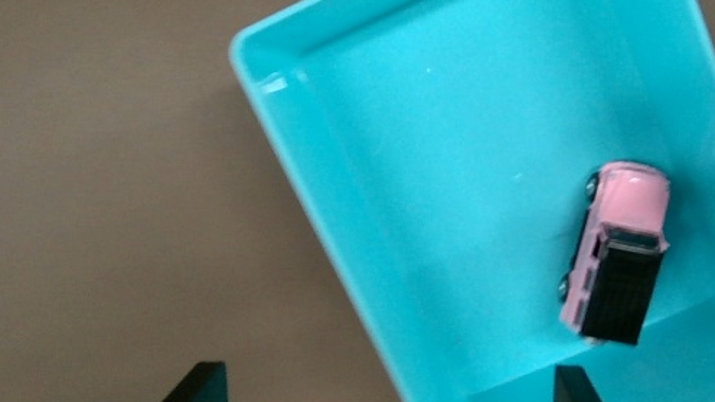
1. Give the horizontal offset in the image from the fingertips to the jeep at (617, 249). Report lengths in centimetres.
13.7 centimetres right
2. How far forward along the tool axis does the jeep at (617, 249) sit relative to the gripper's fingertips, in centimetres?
about 21.0 centimetres
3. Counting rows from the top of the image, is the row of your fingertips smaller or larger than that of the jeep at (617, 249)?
larger
